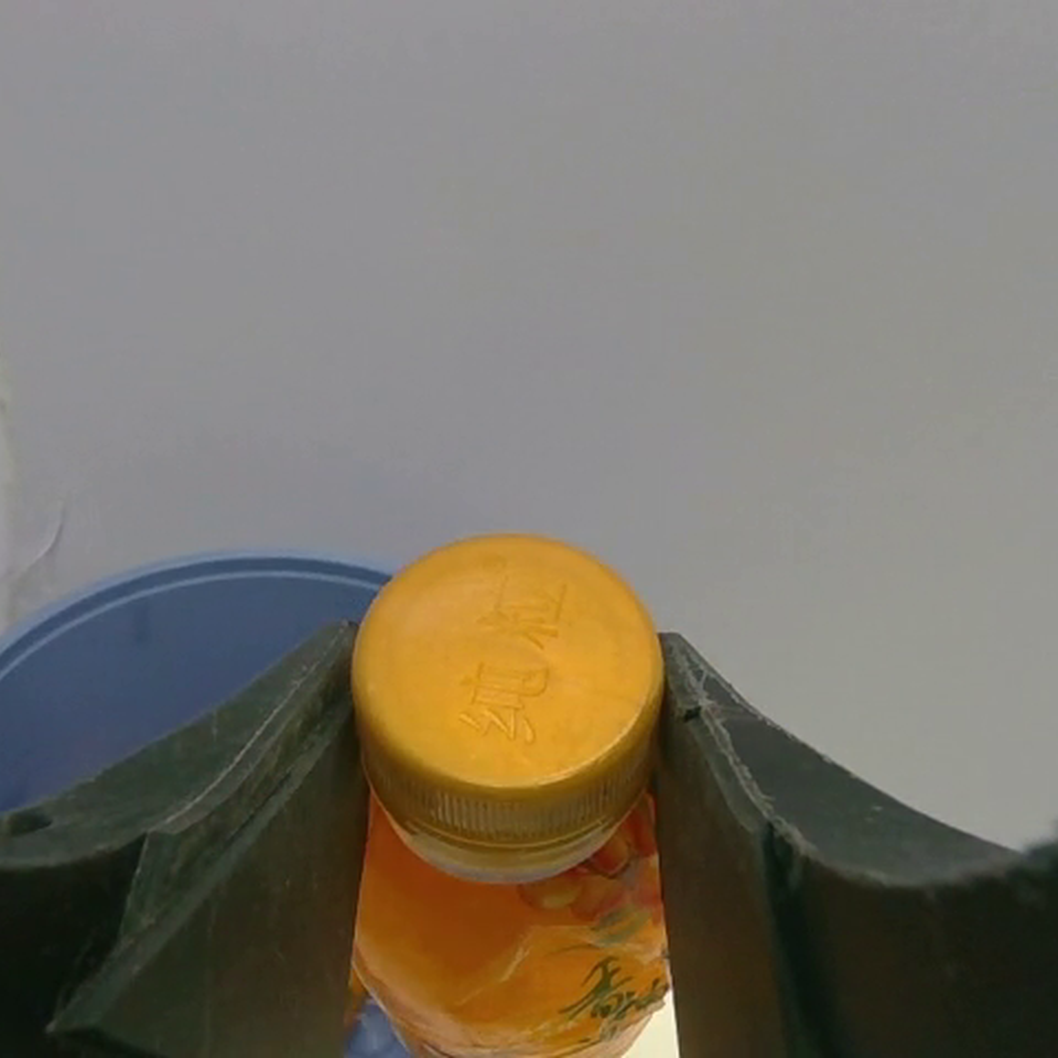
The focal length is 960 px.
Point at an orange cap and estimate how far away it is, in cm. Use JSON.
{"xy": [503, 655], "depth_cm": 11.7}
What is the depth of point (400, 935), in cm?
14.0
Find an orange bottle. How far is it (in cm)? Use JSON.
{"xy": [510, 959], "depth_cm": 13.9}
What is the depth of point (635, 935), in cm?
14.3
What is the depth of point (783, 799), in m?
0.081
